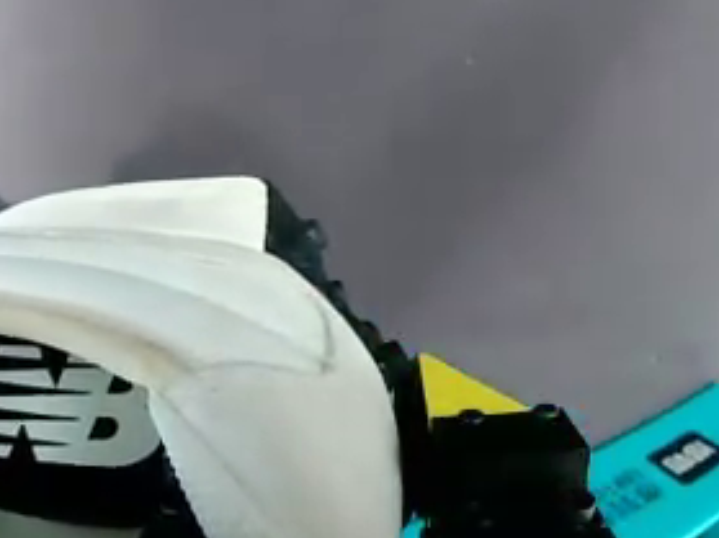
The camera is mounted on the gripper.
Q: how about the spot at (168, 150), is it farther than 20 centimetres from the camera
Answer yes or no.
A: yes
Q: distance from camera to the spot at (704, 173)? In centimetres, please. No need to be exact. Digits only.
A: 40
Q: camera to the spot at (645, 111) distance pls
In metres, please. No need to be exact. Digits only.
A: 0.38
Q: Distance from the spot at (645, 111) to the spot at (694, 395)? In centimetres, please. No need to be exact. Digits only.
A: 28
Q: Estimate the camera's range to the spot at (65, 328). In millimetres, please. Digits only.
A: 75
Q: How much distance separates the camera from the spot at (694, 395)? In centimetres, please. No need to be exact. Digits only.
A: 45
